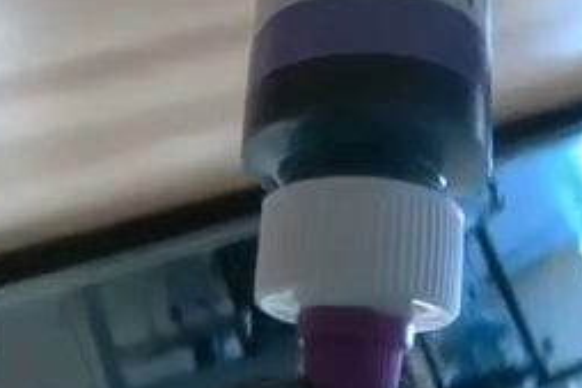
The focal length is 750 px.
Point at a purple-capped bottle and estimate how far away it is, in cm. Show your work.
Pixel: (365, 150)
Opposite edges: (269, 187), (477, 187)
Size in the image = 477 - 269 = 208 px
Real size: about 2.8 cm
Depth = focal length * real size / size in the image = 750 * 2.8 / 208 = 10.1 cm
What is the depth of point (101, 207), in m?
0.352
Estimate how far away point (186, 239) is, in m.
0.382
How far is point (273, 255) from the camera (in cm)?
9.5
